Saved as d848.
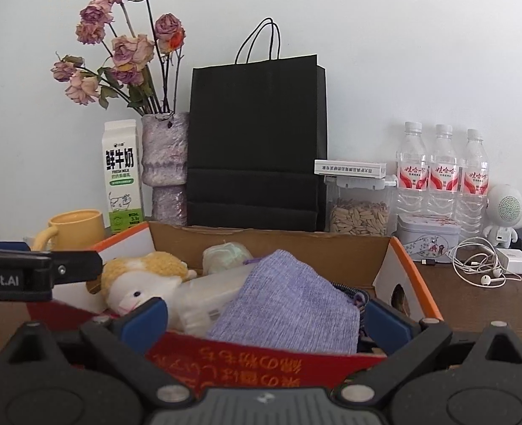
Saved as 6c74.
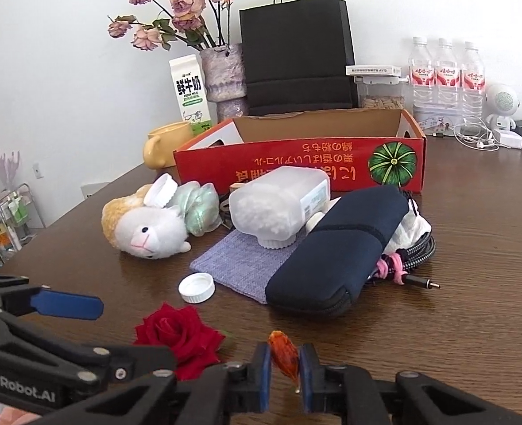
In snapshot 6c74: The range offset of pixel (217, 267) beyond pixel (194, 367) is 0.108 meters.
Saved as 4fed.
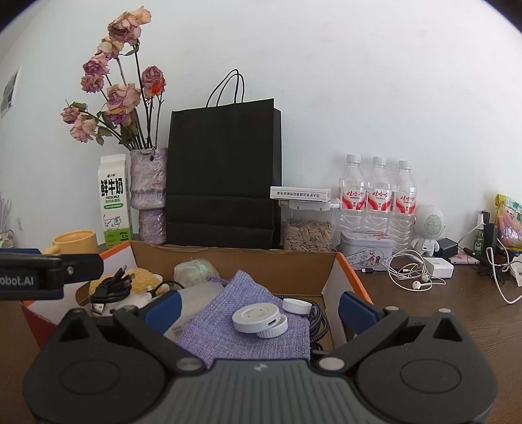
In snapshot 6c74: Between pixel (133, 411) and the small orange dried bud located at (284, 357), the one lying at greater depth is the small orange dried bud located at (284, 357).
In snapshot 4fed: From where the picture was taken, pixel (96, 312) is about 0.189 meters away.
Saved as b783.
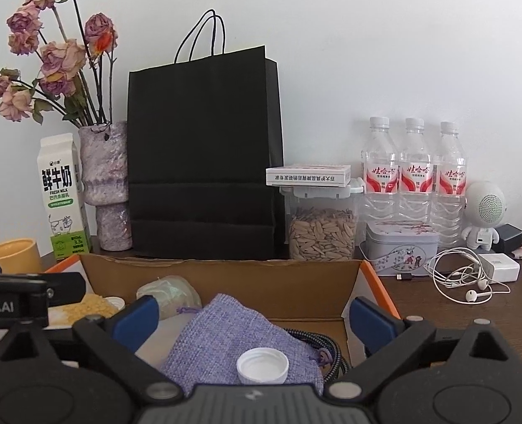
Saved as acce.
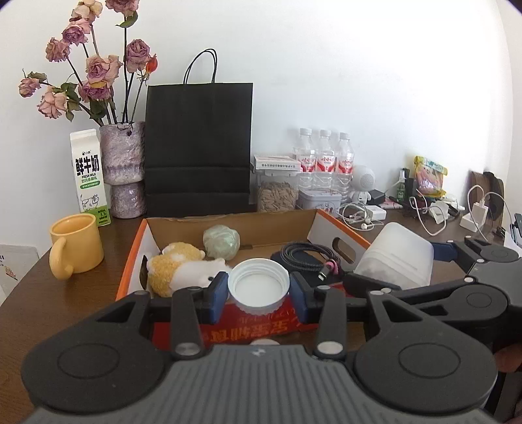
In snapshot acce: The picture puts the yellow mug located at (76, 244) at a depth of 0.309 meters.
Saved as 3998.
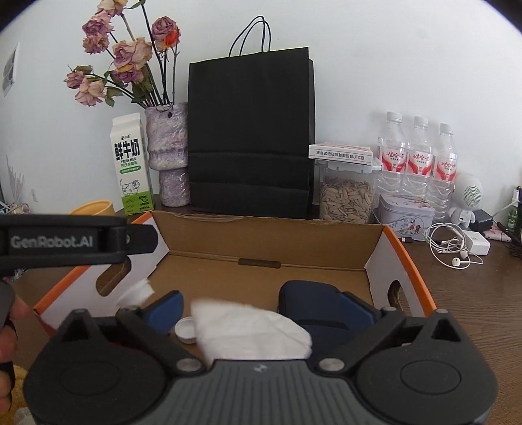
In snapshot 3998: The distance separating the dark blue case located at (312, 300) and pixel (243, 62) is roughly 0.416 meters.
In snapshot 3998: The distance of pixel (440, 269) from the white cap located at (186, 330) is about 0.360 meters.
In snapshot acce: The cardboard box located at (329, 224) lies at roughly 0.428 meters from the camera.
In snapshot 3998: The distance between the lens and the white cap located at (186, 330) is 0.216 meters.
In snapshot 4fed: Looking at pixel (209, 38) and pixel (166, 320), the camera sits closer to pixel (166, 320).
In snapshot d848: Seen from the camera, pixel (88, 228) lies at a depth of 0.420 meters.
